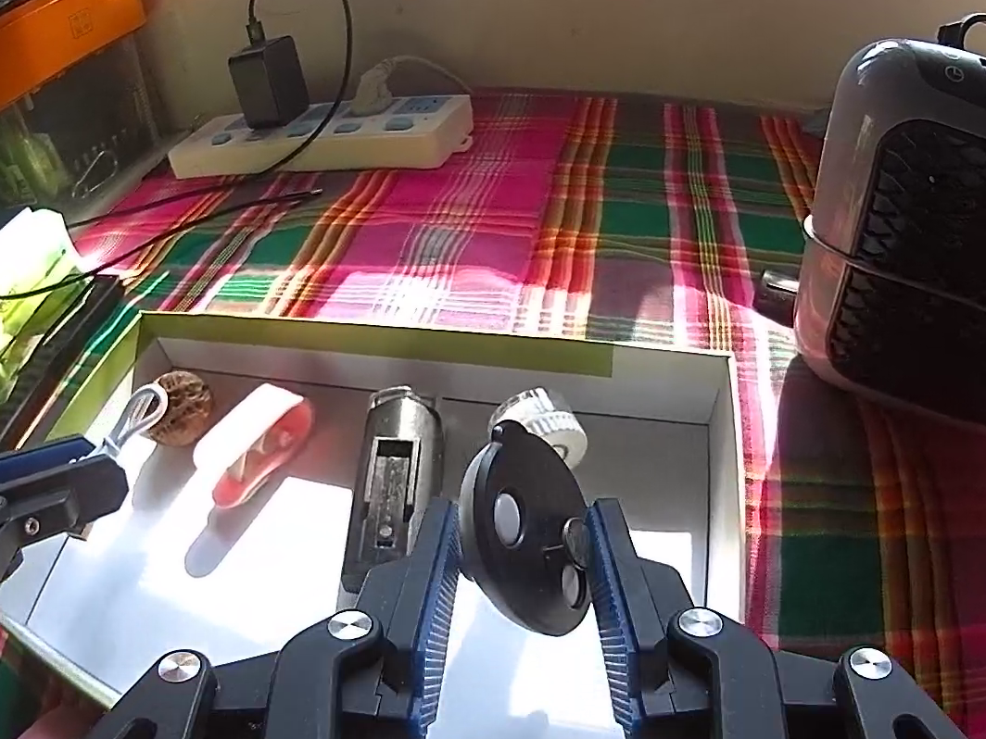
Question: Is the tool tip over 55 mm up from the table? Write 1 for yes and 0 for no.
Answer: 0

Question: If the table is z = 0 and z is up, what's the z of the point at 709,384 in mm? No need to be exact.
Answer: roughly 24 mm

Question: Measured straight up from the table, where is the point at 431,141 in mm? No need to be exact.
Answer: roughly 19 mm

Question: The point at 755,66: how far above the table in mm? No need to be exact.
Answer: roughly 38 mm

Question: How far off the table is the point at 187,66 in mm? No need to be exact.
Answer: roughly 70 mm

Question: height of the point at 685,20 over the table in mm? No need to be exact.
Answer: roughly 70 mm

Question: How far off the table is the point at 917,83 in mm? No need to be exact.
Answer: roughly 123 mm

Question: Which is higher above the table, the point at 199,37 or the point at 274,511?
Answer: the point at 199,37

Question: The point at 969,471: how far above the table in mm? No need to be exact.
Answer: roughly 0 mm

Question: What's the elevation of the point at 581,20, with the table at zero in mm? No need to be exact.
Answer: roughly 65 mm

